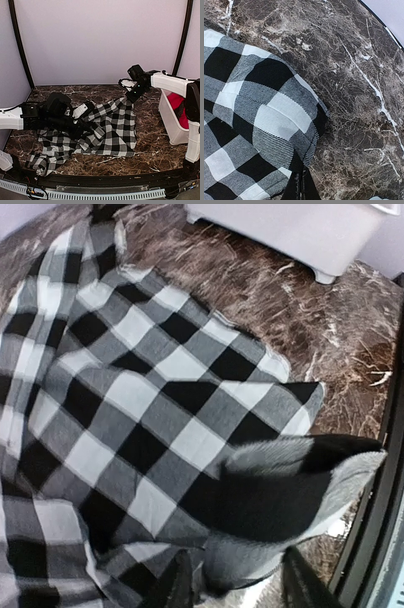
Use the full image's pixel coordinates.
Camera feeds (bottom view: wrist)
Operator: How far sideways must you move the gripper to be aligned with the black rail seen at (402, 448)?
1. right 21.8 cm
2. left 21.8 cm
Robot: 1
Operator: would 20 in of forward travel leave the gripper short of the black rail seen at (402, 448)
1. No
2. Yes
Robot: 1
